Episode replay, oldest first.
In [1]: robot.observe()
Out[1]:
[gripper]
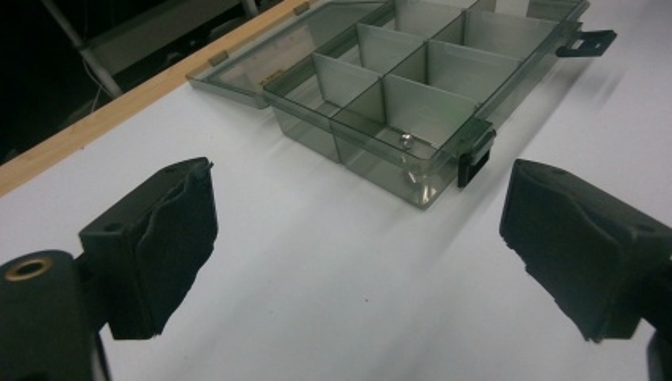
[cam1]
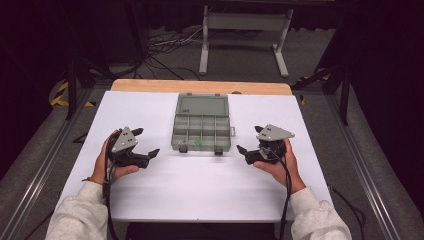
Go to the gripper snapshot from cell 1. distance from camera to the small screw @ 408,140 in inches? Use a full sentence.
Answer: The distance from the camera to the small screw @ 408,140 is 8.7 inches.
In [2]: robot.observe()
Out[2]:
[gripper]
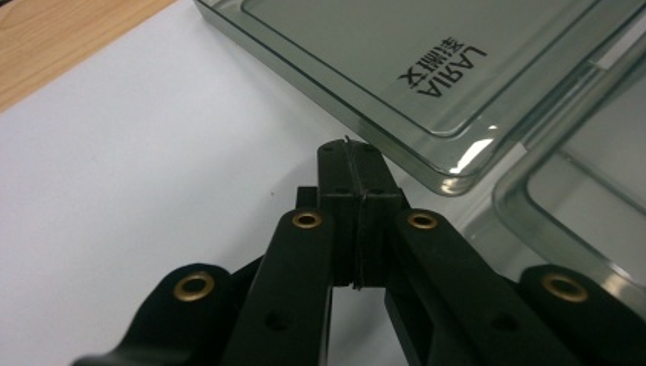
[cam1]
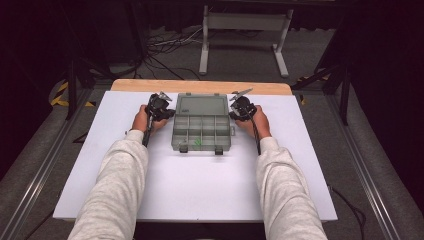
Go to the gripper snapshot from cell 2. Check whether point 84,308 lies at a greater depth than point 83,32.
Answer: No.
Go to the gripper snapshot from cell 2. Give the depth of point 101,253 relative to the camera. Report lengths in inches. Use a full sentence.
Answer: The distance from the camera to point 101,253 comes out to 4.3 inches.
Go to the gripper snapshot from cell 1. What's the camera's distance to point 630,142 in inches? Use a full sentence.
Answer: The estimated depth of point 630,142 from the camera is 7.7 inches.
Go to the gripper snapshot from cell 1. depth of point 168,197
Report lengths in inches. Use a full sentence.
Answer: In camera coordinates, point 168,197 has a depth of 3.0 inches.
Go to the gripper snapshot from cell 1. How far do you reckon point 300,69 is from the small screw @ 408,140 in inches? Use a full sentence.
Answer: The estimated distance from the small screw @ 408,140 to point 300,69 is 3.6 inches.
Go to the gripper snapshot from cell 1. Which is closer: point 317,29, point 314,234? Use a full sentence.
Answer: When point 317,29 and point 314,234 are compared by distance to the camera, the closer is point 314,234.
